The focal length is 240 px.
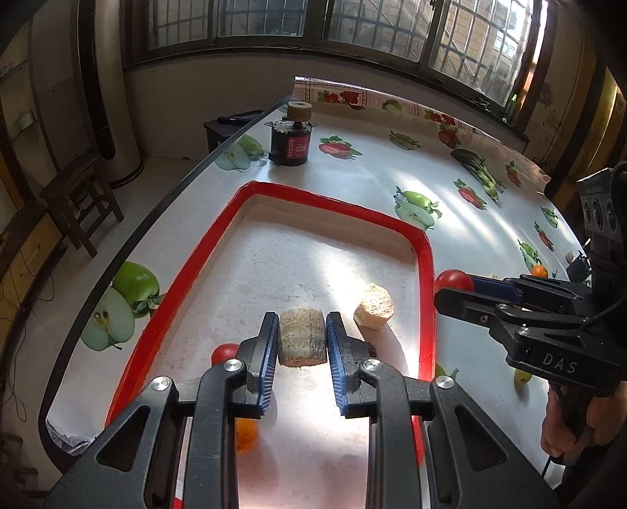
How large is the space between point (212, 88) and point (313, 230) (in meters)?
1.499

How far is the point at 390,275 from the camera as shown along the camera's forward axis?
0.232m

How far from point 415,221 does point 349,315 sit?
0.175m

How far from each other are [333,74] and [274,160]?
1102 millimetres

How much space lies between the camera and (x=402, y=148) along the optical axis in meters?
0.439

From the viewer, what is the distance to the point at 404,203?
1.033 ft

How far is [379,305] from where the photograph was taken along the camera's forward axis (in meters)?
0.176

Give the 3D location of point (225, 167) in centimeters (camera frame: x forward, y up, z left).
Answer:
(29.4, 11.8, 10.0)

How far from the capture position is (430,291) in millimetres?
195

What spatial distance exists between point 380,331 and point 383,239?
4.21 inches

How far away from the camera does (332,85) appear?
0.427 m

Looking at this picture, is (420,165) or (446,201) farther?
(420,165)

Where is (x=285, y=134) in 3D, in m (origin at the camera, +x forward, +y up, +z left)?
(0.298, 0.167, 0.021)

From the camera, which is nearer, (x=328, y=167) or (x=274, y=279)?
(x=274, y=279)

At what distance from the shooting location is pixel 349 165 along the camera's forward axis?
1.173ft

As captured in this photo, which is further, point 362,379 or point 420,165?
point 420,165

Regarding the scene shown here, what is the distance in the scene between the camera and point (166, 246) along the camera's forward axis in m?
0.209

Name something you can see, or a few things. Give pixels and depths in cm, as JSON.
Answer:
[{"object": "red fruit", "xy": [224, 351], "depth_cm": 14.4}, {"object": "tomato", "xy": [453, 280], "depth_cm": 14.2}, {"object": "cork lid", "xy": [299, 112], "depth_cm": 28.0}, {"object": "tan cork-like chunk", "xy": [303, 336], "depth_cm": 10.7}, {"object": "red-rimmed tray", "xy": [337, 203], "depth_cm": 24.8}]
